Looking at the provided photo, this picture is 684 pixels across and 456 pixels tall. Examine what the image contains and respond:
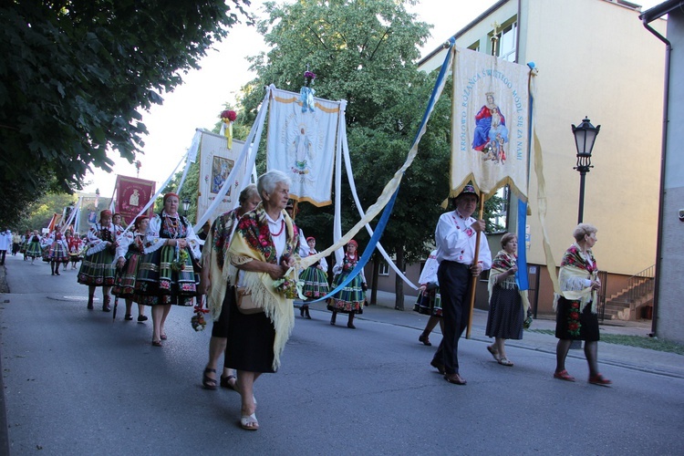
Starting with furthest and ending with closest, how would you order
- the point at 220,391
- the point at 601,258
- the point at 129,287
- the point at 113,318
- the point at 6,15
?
the point at 601,258 > the point at 113,318 > the point at 129,287 > the point at 220,391 > the point at 6,15

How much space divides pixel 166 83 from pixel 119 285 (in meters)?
3.21

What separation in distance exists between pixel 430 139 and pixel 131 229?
1041 cm

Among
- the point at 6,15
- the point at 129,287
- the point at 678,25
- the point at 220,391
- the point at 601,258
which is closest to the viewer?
the point at 6,15

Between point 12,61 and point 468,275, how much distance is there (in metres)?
4.43

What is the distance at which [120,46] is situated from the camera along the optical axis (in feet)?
15.8

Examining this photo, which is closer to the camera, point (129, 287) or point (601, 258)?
point (129, 287)

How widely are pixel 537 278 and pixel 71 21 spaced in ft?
55.1

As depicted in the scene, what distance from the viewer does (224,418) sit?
14.1 feet

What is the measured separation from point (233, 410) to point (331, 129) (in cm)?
660

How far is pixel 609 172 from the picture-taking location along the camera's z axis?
21.1m

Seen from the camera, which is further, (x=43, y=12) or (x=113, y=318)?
(x=113, y=318)

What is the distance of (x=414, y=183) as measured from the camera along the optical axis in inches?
653

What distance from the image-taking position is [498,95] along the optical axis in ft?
22.0

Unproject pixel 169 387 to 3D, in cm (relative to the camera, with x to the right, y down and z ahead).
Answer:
(-155, 143, 517)

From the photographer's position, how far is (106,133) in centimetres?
471

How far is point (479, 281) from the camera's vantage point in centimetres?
2214

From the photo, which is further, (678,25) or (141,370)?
(678,25)

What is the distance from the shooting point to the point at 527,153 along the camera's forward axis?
677 centimetres

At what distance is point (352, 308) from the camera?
37.0ft

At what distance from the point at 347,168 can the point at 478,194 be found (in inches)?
149

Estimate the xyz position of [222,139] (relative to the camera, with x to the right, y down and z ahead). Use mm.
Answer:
(-2382, -1766, 11430)

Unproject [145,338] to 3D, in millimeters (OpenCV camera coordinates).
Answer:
(-2651, 1494, 7762)
